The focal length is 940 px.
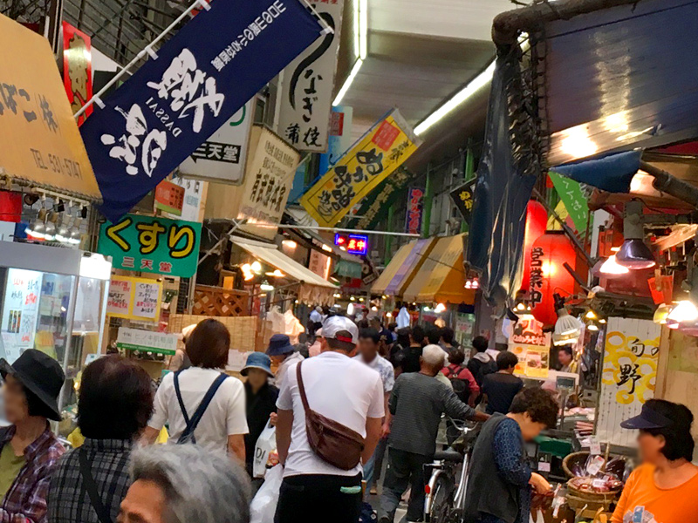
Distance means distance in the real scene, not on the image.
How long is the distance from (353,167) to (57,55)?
12.0 metres

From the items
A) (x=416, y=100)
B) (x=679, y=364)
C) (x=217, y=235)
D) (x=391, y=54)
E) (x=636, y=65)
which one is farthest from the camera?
(x=416, y=100)

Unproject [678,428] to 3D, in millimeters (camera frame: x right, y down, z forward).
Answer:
(1862, 944, 5340)

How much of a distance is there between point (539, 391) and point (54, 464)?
3861 mm

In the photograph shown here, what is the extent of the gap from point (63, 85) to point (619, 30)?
5179mm

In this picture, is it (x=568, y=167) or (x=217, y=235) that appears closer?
(x=568, y=167)

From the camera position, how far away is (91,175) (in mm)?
7926

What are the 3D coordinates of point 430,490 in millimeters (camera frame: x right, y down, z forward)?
(820, 2301, 9492)

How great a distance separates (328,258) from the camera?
1256 inches

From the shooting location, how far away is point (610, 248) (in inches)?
486

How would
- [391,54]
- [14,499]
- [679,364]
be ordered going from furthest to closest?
1. [391,54]
2. [679,364]
3. [14,499]

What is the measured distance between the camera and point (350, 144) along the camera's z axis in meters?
33.6

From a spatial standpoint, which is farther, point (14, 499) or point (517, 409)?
point (517, 409)

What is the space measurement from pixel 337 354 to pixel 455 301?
74.2ft

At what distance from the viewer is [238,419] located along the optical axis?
220 inches

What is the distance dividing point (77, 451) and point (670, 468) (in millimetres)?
3406

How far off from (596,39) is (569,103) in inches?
45.6

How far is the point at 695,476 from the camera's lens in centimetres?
521

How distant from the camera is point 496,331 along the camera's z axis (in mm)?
29078

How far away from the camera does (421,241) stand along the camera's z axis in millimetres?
37312

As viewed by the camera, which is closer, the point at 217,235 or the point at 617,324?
the point at 617,324

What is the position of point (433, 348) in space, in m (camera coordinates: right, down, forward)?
(0.88, 0.91, 9.85)

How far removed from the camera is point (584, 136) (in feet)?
23.0
